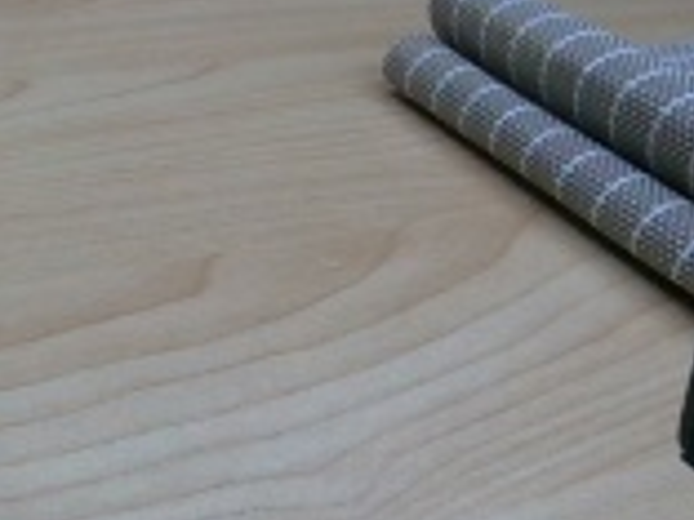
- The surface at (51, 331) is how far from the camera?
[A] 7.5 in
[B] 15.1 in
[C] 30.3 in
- A
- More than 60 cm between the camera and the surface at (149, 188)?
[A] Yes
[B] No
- B
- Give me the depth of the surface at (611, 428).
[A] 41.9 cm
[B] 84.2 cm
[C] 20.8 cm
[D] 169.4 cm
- C
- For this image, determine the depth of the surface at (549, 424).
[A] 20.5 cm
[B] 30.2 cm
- A
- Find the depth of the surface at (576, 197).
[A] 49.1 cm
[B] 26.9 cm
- B
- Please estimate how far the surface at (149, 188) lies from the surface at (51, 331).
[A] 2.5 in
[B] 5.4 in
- A
